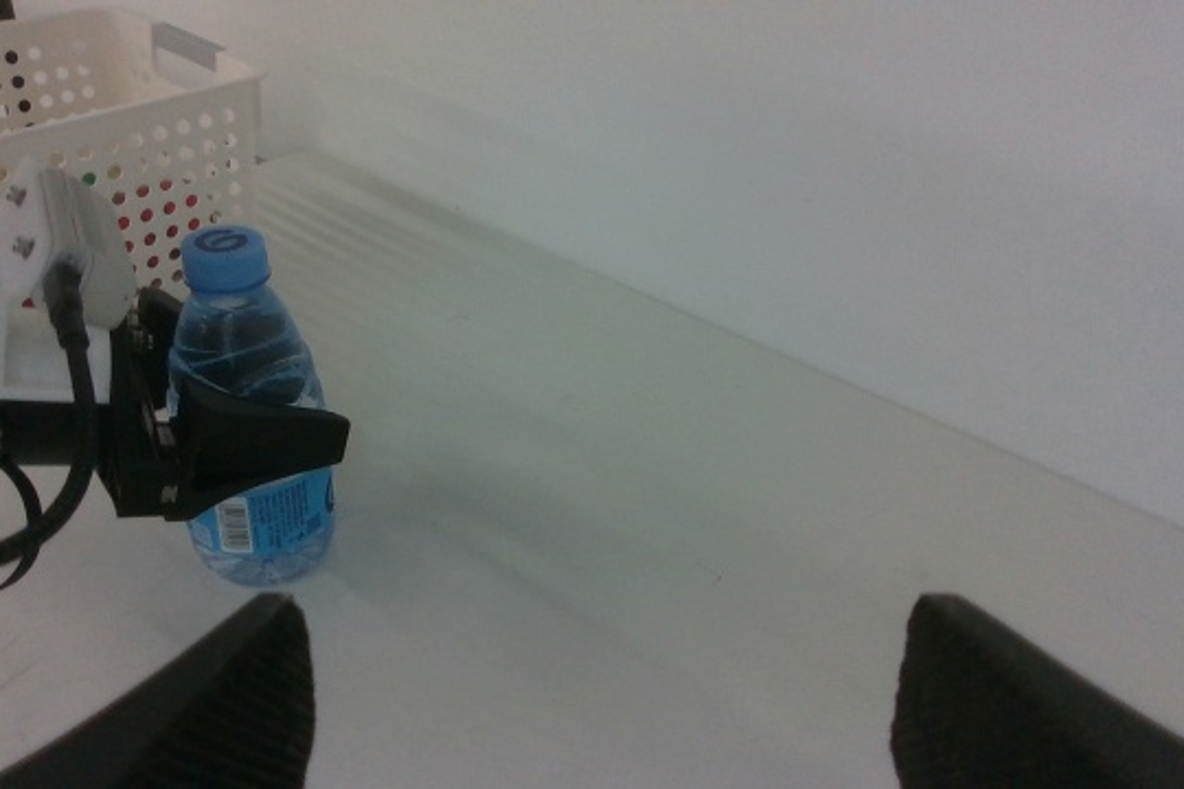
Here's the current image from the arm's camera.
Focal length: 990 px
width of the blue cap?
0.031 metres
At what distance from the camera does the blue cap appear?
0.388 metres
